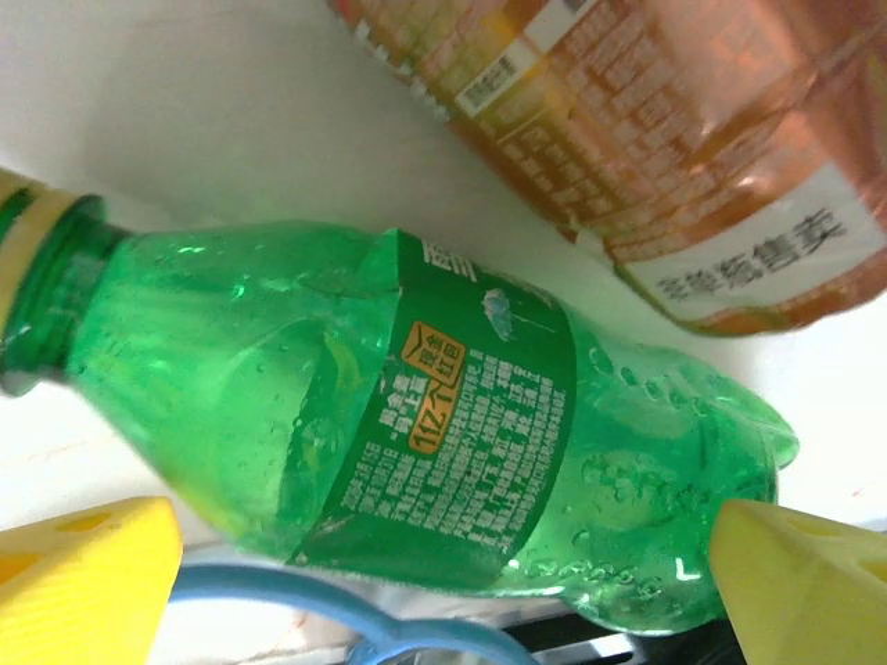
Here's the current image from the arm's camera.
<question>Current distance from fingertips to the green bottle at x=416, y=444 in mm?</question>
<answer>29</answer>
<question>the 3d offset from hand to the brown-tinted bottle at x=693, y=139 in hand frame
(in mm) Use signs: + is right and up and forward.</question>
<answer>27, 64, -5</answer>
